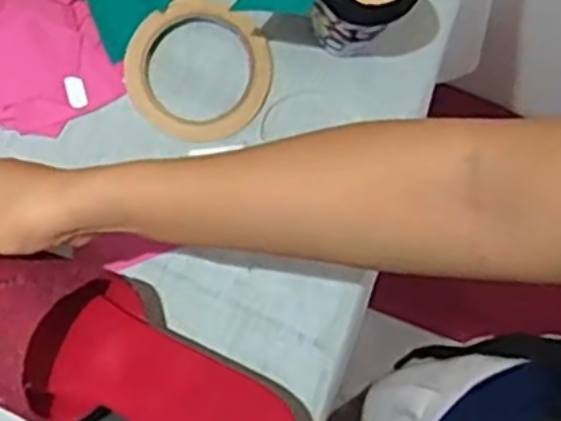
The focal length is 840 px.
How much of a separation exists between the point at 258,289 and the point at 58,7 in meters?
0.24

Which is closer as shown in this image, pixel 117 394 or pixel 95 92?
pixel 117 394

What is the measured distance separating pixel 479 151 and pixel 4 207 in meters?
0.25

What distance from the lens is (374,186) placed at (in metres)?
0.39

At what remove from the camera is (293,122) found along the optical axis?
0.60 meters

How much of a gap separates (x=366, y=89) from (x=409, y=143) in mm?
234

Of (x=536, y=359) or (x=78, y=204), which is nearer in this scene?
(x=78, y=204)

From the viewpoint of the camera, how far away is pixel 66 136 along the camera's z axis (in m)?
0.57

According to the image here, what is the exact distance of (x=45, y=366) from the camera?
0.49 metres

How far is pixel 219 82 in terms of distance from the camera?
23.35 inches

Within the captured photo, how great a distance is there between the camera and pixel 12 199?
451 mm

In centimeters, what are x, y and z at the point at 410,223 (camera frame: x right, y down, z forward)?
(5.7, 0.5, 39.0)

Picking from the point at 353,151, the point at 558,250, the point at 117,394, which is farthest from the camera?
the point at 117,394

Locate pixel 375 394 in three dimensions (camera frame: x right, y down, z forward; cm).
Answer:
(6.9, 13.5, 65.6)

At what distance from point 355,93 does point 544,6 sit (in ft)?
2.00

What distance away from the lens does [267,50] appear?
1.972 feet

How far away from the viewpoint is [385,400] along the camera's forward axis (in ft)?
2.10

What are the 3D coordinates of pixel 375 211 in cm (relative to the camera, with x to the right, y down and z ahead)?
(4.2, 0.0, 39.4)

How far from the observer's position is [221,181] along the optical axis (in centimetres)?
41.8

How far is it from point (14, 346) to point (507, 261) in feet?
0.86

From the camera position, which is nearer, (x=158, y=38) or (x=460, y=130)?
(x=460, y=130)

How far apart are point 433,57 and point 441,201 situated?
269 mm

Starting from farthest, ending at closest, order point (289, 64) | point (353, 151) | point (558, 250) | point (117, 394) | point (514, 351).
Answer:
point (289, 64) → point (514, 351) → point (117, 394) → point (353, 151) → point (558, 250)
